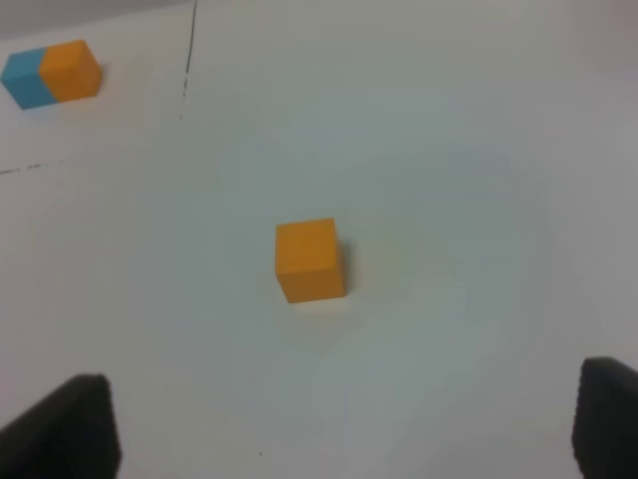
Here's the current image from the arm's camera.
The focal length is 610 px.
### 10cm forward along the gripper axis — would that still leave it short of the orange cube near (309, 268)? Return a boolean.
True

